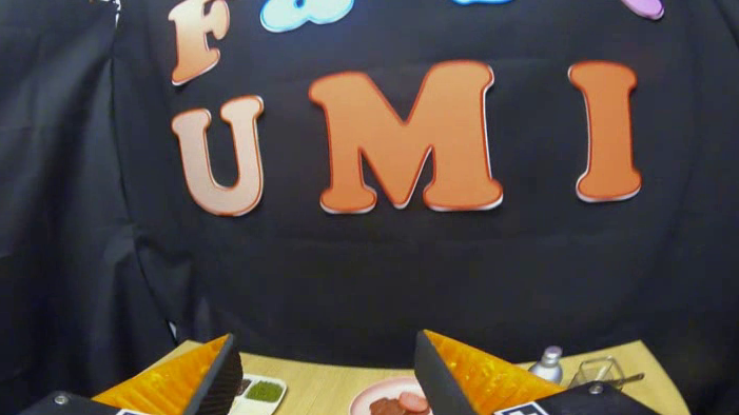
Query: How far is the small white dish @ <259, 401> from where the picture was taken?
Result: 21.7 inches
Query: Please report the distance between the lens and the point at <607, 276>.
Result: 23.8 inches
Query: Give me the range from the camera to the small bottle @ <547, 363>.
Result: 16.0 inches
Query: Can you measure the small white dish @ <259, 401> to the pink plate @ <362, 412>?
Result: 7.9 inches
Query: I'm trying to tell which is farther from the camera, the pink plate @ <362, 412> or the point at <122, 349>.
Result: the point at <122, 349>
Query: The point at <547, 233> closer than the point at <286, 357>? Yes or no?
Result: yes
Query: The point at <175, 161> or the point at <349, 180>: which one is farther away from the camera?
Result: the point at <175, 161>
